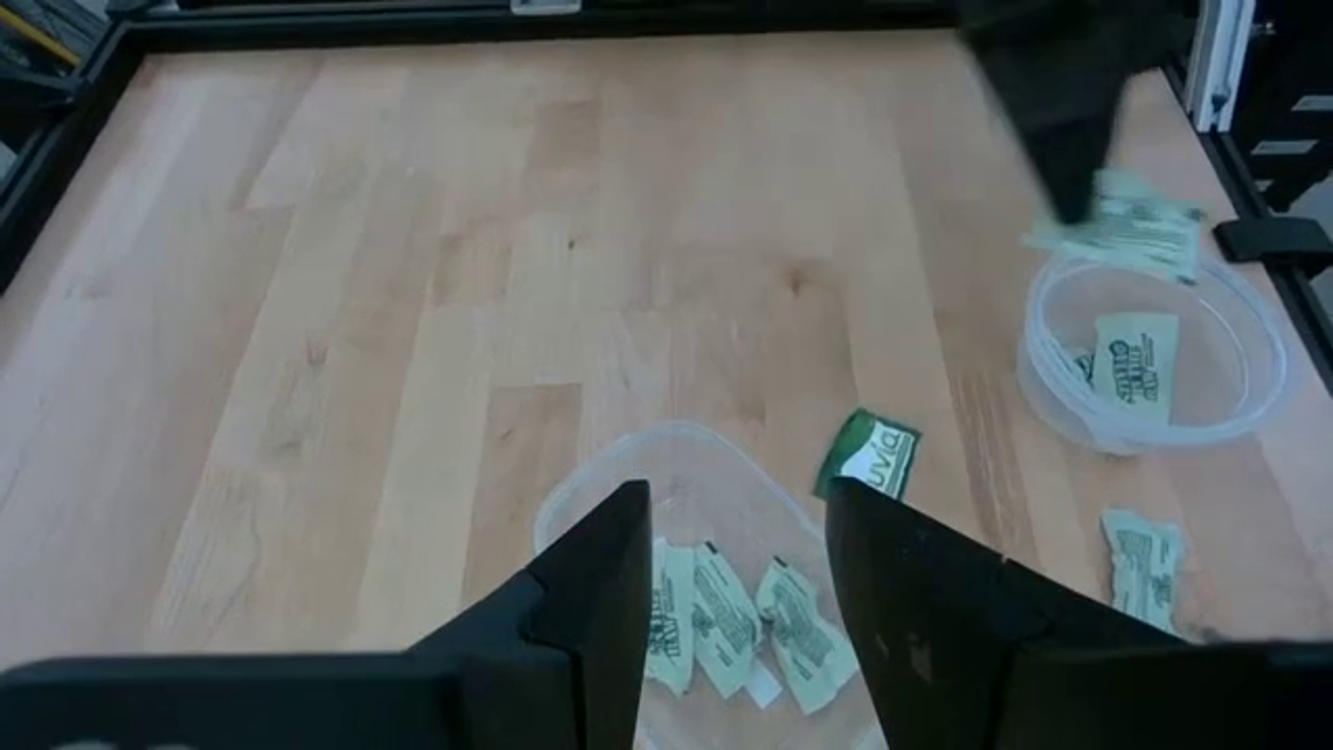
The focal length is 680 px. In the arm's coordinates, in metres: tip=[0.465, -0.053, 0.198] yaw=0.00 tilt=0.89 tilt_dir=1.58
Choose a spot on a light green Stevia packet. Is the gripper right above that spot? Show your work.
Light green Stevia packet: pixel (817, 657)
Spot straight below the gripper: (704, 672)
Gap right in the picture ≈ 0.048 m
Gap up in the picture ≈ 0.006 m
Picture right, in the arm's axes = (cos(yaw), sin(yaw)) = (cos(0.00), sin(0.00)) = (1.000, 0.000)
Picture up, in the arm's axes = (-sin(yaw), cos(yaw)) = (0.000, 1.000)
Move = gap right × picture right + gap up × picture up = 0.048 × (1.000, 0.000) + 0.006 × (0.000, 1.000) = (0.048, 0.006) m
Goal = tip + move = (0.465, -0.053) + (0.048, 0.006) = (0.513, -0.047) m
Distance to move = √(0.048² + 0.006²) = 0.048 m
Lined up (within 0.02 m)? 0.048 ≥ 0.02, so no
